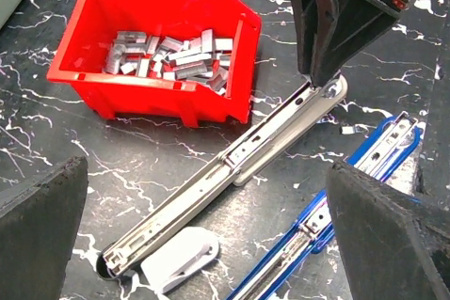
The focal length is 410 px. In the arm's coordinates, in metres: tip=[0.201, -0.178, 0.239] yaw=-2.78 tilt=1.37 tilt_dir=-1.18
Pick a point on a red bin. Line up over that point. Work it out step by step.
Red bin: at (172, 10)
Spot straight below the gripper: (240, 263)
Gap right in the picture ≈ -0.059 m
Gap up in the picture ≈ 0.245 m
Picture right, in the arm's axes = (cos(yaw), sin(yaw)) = (cos(-2.78), sin(-2.78)) = (-0.935, -0.354)
Picture up, in the arm's axes = (-sin(yaw), cos(yaw)) = (0.354, -0.935)
Move = gap right × picture right + gap up × picture up = -0.059 × (-0.935, -0.354) + 0.245 × (0.354, -0.935) = (0.142, -0.208) m
Goal = tip + move = (0.201, -0.178) + (0.142, -0.208) = (0.343, -0.386) m
Length of the move = √(0.142² + (-0.208)²) = 0.252 m
Lined up already (within 0.02 m)? 0.252 ≥ 0.02, so no
